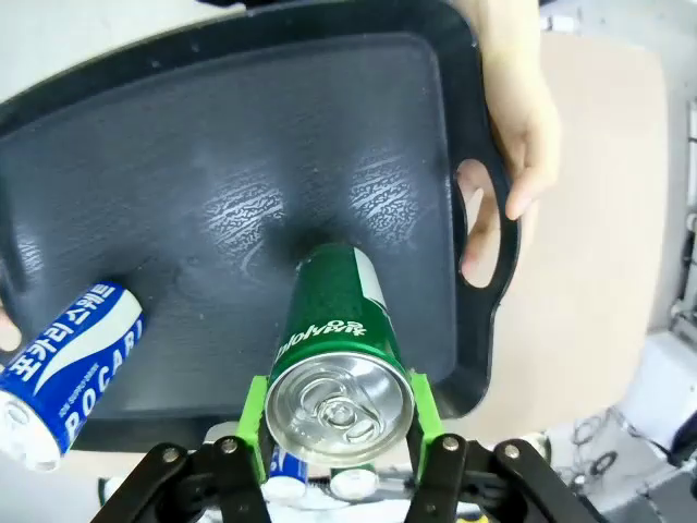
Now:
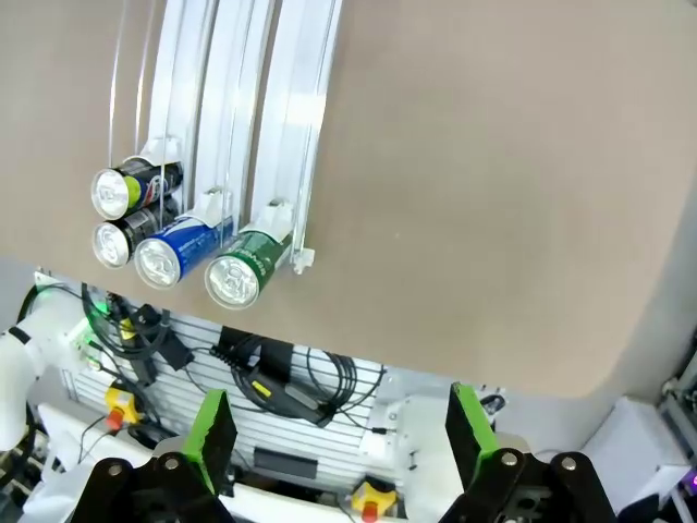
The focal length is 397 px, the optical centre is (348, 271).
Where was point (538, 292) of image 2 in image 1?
[564, 357]
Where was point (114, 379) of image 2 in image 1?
out of view
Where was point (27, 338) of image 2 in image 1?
out of view
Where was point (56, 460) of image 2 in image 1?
out of view
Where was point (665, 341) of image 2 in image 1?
[659, 274]
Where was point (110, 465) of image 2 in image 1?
on the gripper
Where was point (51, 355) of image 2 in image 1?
out of view
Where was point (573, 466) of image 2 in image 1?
on the gripper
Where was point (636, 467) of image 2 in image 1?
[673, 394]
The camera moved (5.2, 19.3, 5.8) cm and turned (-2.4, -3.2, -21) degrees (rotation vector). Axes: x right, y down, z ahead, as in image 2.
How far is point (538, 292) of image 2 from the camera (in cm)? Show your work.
In image 1: (564, 357)
Lens distortion: too large to triangulate
Depth ≈ 45.6 cm
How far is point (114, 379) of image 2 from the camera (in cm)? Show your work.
In image 1: out of view, so can't triangulate
Depth ≈ 81.2 cm
